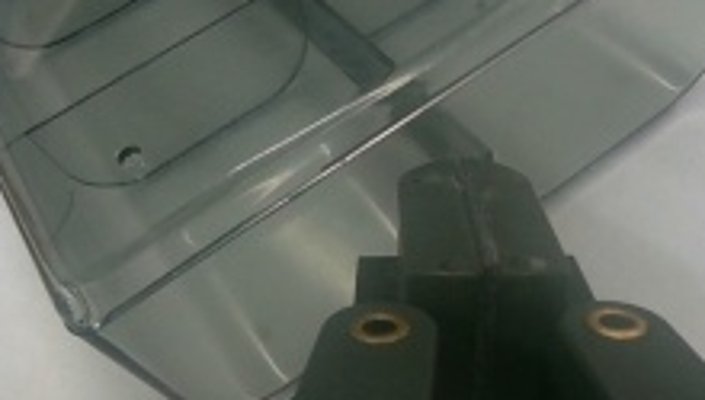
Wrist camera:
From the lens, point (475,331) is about 3 in away.
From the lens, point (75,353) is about 5 in away.
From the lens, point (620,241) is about 5 in away.
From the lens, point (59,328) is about 5 in away.
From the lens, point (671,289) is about 5 in away.
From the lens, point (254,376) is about 5 in away.
